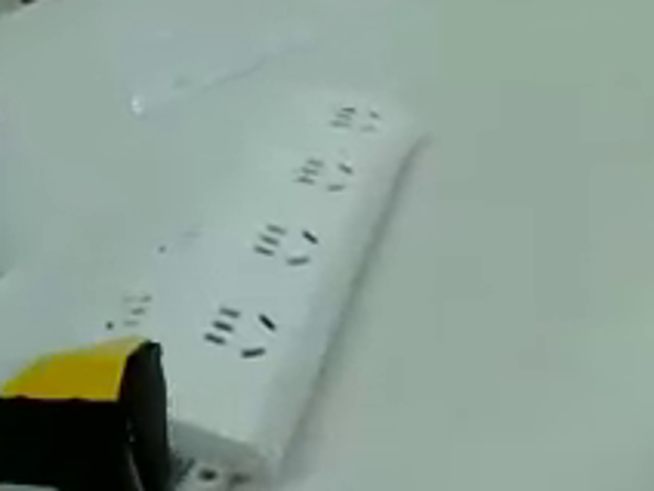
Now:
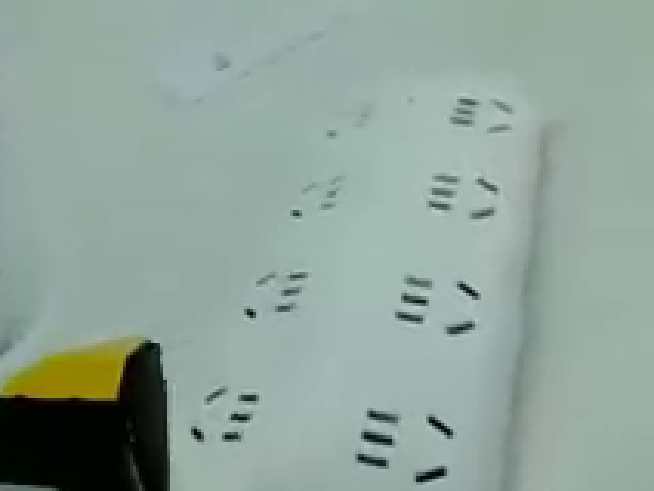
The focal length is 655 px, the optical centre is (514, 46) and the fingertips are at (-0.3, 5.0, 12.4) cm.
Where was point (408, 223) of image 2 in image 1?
[308, 212]
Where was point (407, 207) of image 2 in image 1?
[310, 200]
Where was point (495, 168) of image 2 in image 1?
[372, 166]
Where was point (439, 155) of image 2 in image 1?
[333, 155]
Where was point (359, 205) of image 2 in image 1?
[275, 197]
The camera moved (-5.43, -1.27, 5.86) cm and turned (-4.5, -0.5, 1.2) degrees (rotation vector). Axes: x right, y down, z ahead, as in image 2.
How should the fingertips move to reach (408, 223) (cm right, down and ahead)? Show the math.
In image 1: (308, 212)
Lens distortion: too large to triangulate
Depth ≈ 20.1 cm
Right of the camera ≈ -3.3 cm
Down from the camera ≈ 5.6 cm
Offset = (right, down, depth) − fingertips = (-3.3, 5.6, 20.1) − (-0.3, 5.0, 12.4) = (-3.0, 0.6, 7.7) cm
Is that point where the fingertips would close? no
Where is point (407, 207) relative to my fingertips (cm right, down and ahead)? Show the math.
In image 1: (310, 200)
Lens distortion: too large to triangulate
Depth ≈ 20.7 cm
Right of the camera ≈ -3.5 cm
Down from the camera ≈ 5.3 cm
Offset = (right, down, depth) − fingertips = (-3.5, 5.3, 20.7) − (-0.3, 5.0, 12.4) = (-3.2, 0.3, 8.3) cm
Is that point where the fingertips would close? no
